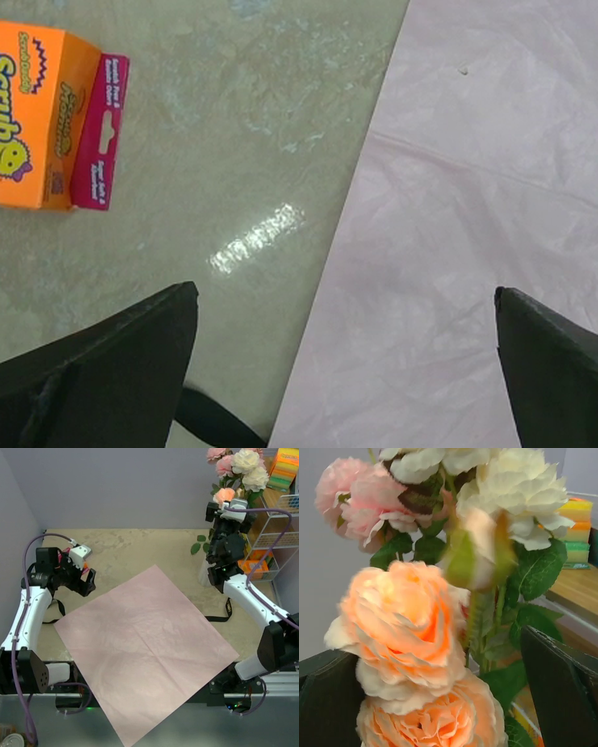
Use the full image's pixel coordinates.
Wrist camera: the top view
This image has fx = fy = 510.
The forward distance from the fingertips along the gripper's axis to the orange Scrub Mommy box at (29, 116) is 15.1 cm.
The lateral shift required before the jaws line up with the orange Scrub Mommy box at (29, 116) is 18.4 cm left.
